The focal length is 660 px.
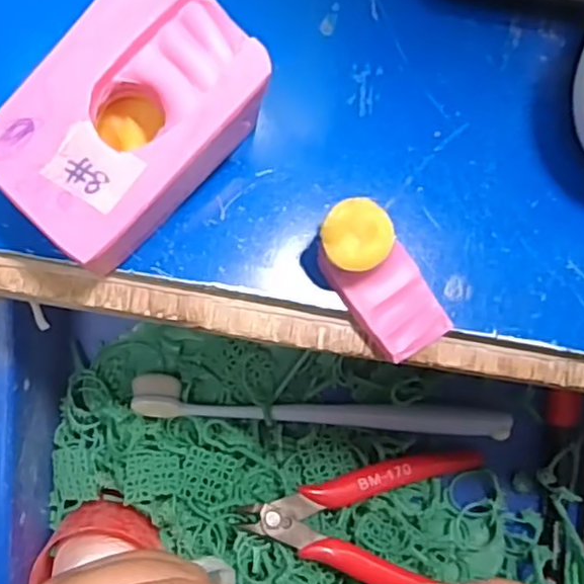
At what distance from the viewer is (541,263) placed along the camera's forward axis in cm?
20.8

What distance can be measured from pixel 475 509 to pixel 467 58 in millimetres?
217

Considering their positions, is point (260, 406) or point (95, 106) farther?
point (260, 406)

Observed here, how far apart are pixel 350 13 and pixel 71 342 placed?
197 millimetres

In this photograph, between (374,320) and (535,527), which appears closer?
(374,320)

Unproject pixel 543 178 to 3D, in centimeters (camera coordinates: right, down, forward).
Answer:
(7.1, -3.2, 21.4)

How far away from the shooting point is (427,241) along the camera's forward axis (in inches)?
8.13

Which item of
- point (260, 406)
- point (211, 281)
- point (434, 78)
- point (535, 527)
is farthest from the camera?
point (535, 527)

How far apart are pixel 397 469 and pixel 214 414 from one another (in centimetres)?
9.2

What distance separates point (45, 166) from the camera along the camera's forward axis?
6.46 inches

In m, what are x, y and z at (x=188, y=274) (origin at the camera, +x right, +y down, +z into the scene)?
(-0.031, -0.005, 0.193)

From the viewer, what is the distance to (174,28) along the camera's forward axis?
173mm

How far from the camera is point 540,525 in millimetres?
335

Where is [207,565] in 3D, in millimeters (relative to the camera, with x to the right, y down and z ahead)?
(-37, 122, 279)

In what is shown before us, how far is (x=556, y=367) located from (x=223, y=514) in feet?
0.554

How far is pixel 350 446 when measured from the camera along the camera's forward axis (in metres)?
0.329

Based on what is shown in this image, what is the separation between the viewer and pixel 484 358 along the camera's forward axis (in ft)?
0.672

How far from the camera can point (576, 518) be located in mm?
338

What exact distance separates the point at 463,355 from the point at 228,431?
139mm

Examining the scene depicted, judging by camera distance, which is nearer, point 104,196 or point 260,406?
point 104,196

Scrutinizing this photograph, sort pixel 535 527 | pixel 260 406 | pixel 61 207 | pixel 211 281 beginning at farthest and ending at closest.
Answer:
1. pixel 535 527
2. pixel 260 406
3. pixel 211 281
4. pixel 61 207

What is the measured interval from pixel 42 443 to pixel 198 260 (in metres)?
0.161

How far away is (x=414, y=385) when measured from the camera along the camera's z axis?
32.6cm
